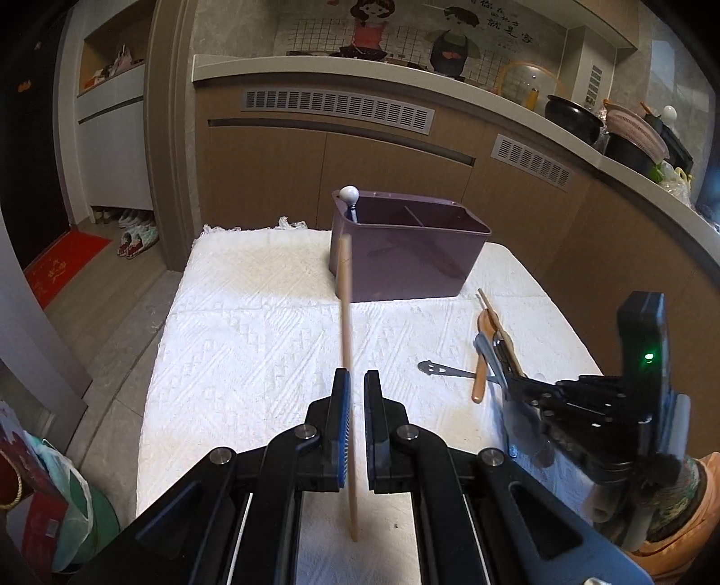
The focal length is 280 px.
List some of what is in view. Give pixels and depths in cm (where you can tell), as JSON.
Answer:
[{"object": "chopstick", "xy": [347, 315]}, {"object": "purple caddy", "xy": [405, 266], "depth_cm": 30.8}]

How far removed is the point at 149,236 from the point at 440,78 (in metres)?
1.458

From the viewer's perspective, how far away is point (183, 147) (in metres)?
0.700

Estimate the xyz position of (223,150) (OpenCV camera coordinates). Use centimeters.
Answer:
(-46.6, -54.0, 77.0)

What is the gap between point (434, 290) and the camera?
352 mm

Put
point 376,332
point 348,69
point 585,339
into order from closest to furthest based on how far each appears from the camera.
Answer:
point 376,332
point 348,69
point 585,339

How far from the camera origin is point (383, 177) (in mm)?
774

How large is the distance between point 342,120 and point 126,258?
1.233 meters

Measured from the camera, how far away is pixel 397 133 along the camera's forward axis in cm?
67.5

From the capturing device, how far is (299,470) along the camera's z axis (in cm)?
6.6

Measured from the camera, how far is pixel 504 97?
88.2cm

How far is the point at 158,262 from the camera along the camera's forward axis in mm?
1053

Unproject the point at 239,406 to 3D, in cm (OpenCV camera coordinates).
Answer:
(-10.3, 8.6, 21.3)

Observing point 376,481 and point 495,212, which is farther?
point 495,212

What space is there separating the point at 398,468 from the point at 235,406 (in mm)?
189

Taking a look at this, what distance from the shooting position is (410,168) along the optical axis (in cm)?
74.0

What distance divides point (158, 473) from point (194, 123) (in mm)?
1039

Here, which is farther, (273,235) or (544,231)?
(544,231)
